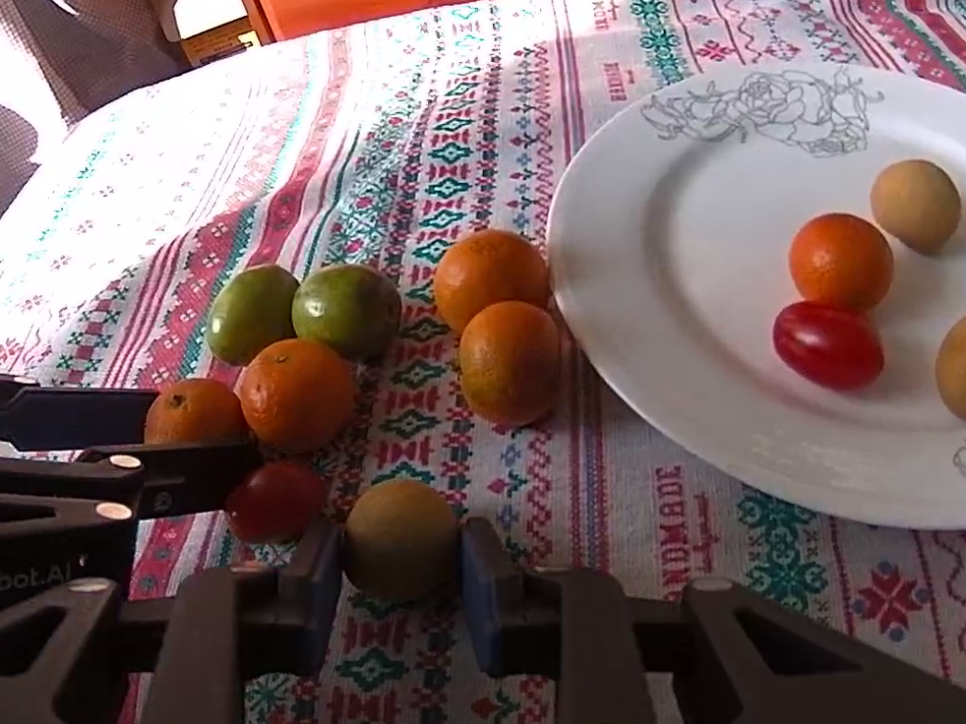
Suppose the red tomato at <824, 342> is to be moved into the brownish round fruit at <513, 342>'s column of the photo. Is the needed shift toward the right? no
In a 1x2 grid whose cells are indexed by increasing x, which cell contains the red tomato at <824, 342>, column 0 or column 1? column 1
After the wrist spins the camera 360 degrees about its viewing axis, where does the white plate at <677, 213> appear, left or right? right
Stitching this image onto the right end of a panorama, would the white plate at <677, 213> sit nearer the stitch line than the far edge? no
